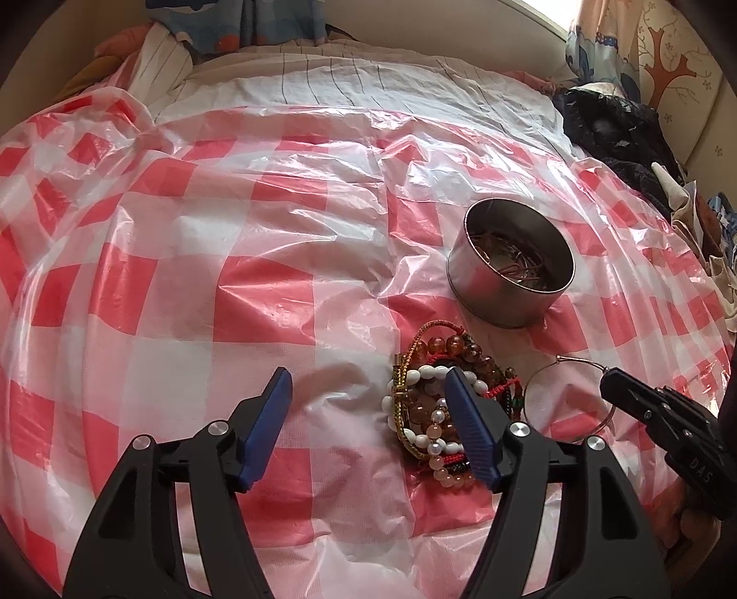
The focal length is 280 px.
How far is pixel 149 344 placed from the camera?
12.7 centimetres

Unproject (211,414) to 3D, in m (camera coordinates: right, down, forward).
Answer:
(-0.077, 0.056, 0.118)

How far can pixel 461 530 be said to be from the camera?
113mm

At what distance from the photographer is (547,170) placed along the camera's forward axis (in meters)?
0.363

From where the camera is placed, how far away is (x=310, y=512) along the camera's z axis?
4.27 inches

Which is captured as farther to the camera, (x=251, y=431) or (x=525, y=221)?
(x=525, y=221)

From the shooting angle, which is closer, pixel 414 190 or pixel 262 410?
pixel 262 410

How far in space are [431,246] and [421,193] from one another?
0.065m

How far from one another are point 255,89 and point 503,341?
580mm

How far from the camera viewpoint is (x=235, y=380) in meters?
0.128

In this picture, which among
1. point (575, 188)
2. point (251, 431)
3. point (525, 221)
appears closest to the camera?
point (251, 431)

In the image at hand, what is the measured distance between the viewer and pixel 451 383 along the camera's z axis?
10.8 cm

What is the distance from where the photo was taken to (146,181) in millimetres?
165

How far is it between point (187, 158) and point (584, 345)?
1.424ft

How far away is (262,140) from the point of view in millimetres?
276

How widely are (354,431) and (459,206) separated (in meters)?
0.228

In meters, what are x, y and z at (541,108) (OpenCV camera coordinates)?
(0.556, -0.609, 0.616)

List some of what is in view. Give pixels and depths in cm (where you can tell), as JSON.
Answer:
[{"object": "wire bangle", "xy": [569, 396]}, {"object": "round steel tin", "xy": [511, 263], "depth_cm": 22.3}, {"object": "bed", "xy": [369, 79], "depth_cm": 47.5}, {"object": "red-checked plastic sheet", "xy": [184, 286], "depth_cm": 14.4}]
